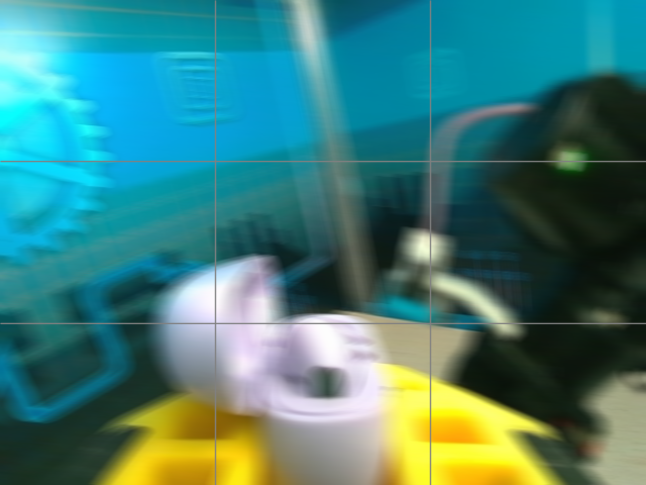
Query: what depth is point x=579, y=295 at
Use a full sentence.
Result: The camera sees point x=579, y=295 at a depth of 19.7 cm.
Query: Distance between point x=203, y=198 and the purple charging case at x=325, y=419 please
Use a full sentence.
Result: The estimated distance from the purple charging case at x=325, y=419 to point x=203, y=198 is 66.3 cm.
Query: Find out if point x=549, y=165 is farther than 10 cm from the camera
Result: yes
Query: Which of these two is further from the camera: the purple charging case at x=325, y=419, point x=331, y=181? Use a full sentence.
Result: Of the purple charging case at x=325, y=419 and point x=331, y=181, the one sitting further away is point x=331, y=181.
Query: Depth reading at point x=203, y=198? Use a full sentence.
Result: In camera coordinates, point x=203, y=198 has a depth of 67.6 cm.
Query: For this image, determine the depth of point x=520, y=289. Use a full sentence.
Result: Along the camera's viewing axis, point x=520, y=289 is 73.2 cm out.
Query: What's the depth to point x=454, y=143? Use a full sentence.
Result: The depth of point x=454, y=143 is 72.0 cm.
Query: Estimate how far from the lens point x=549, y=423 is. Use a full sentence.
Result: Point x=549, y=423 is at a depth of 18.4 cm.
